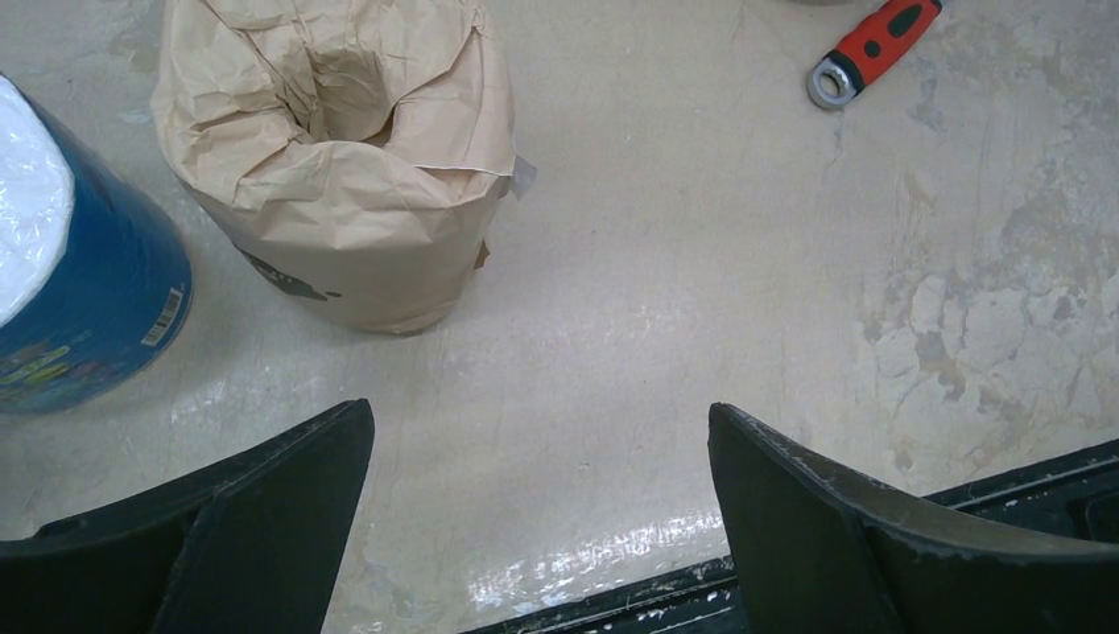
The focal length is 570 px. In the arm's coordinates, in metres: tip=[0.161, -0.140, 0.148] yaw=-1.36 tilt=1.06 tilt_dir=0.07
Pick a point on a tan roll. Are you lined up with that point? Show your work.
Tan roll: pixel (343, 159)
Going straight down, the gripper lands at: (478, 425)
Gap right in the image ≈ -0.056 m
Gap up in the image ≈ 0.070 m
Image right, in the arm's axes = (cos(yaw), sin(yaw)) = (cos(-1.36), sin(-1.36)) = (0.209, -0.978)
Image up, in the arm's axes = (-sin(yaw), cos(yaw)) = (0.978, 0.209)
Move = gap right × image right + gap up × image up = -0.056 × (0.209, -0.978) + 0.070 × (0.978, 0.209) = (0.057, 0.069) m
New position = tip + move = (0.161, -0.140) + (0.057, 0.069) = (0.218, -0.071) m
Distance to move = √(0.057² + 0.069²) = 0.089 m
Lined up (within 0.02 m)? 0.089 ≥ 0.02, so no
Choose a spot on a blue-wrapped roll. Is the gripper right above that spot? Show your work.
Blue-wrapped roll: pixel (79, 264)
Going straight down, the gripper lands at: (478, 425)
Gap right in the image ≈ -0.132 m
Gap up in the image ≈ 0.043 m
Image right, in the arm's axes = (cos(yaw), sin(yaw)) = (cos(-1.36), sin(-1.36)) = (0.209, -0.978)
Image up, in the arm's axes = (-sin(yaw), cos(yaw)) = (0.978, 0.209)
Move = gap right × image right + gap up × image up = -0.132 × (0.209, -0.978) + 0.043 × (0.978, 0.209) = (0.014, 0.138) m
New position = tip + move = (0.161, -0.140) + (0.014, 0.138) = (0.175, -0.002) m
Distance to move = √(0.014² + 0.138²) = 0.139 m
Lined up (within 0.02 m)? 0.139 ≥ 0.02, so no
